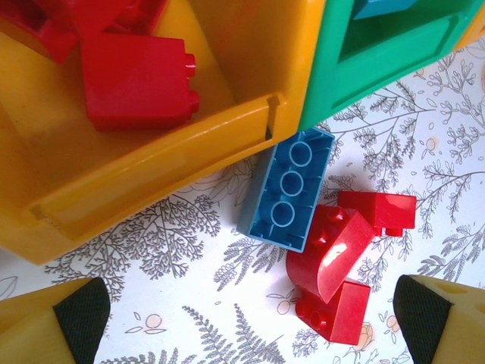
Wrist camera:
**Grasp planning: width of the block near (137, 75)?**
It's about 3.8 centimetres across.

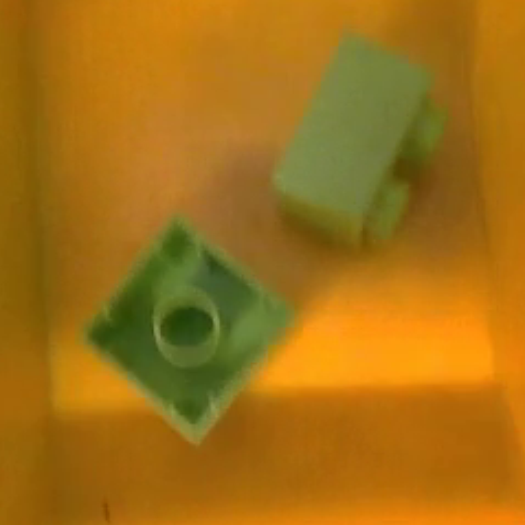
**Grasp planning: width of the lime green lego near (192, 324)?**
It's about 3.2 centimetres across.

